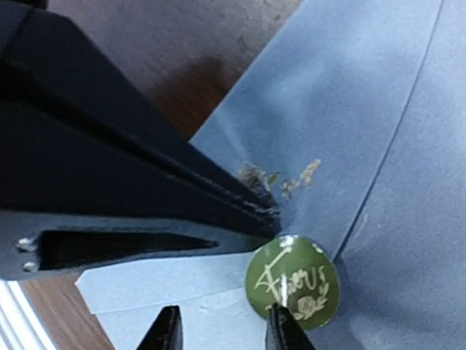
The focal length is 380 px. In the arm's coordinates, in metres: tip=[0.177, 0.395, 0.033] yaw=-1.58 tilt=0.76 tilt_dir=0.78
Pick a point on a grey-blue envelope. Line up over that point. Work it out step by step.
Grey-blue envelope: at (413, 137)
Going straight down, the gripper lands at: (254, 306)
Offset right in the image ≈ 0.046 m
Offset up in the image ≈ 0.049 m
Image right, in the arm's axes = (cos(yaw), sin(yaw)) = (cos(-1.58), sin(-1.58)) = (-0.009, -1.000)
Image up, in the arm's axes = (-sin(yaw), cos(yaw)) = (1.000, -0.009)
Move = offset right × image right + offset up × image up = 0.046 × (-0.009, -1.000) + 0.049 × (1.000, -0.009) = (0.049, -0.046) m
New position = tip + move = (0.177, 0.395) + (0.049, -0.046) = (0.226, 0.349) m
Length of the move = √(0.049² + (-0.046)²) = 0.067 m
Lined up to begin with (within 0.02 m)? 0.067 ≥ 0.02, so no
